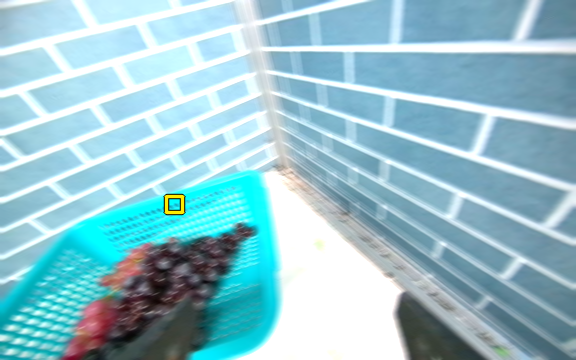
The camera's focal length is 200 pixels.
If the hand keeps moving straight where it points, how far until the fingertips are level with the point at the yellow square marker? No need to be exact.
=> That'd be 0.24 m.
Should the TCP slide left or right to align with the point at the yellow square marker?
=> Left, that's it.
